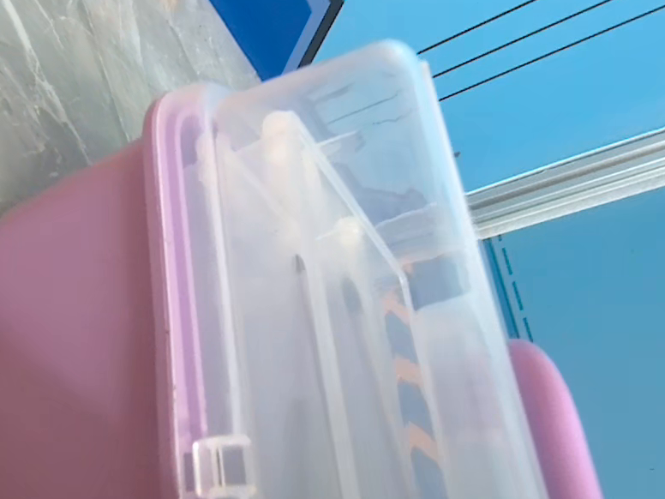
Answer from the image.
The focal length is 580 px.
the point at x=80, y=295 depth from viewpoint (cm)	13.2
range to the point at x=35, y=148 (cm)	19.0
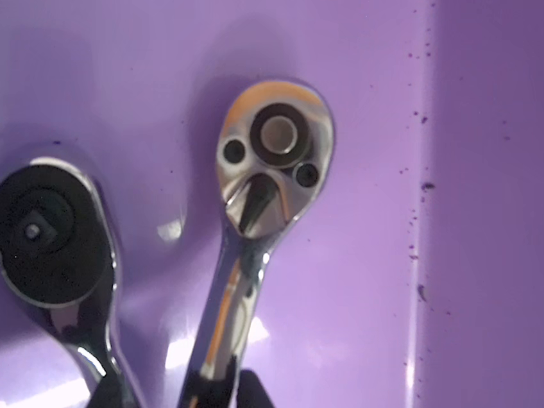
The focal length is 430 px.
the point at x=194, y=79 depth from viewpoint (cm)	10.6
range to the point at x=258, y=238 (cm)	10.3
